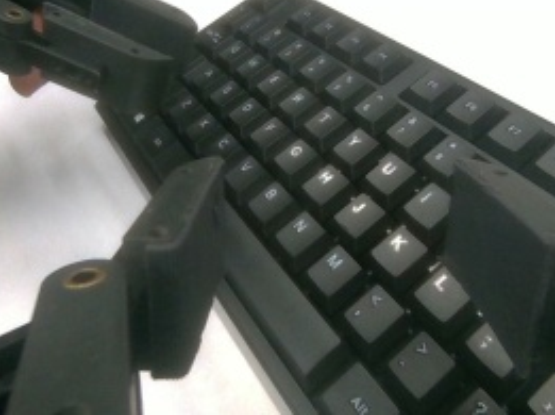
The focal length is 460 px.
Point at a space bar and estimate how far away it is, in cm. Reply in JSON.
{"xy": [307, 343], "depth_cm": 13.7}
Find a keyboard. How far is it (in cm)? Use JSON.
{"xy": [343, 124], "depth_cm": 18.5}
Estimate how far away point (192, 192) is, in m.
0.085
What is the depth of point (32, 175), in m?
0.250
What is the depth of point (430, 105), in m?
0.179
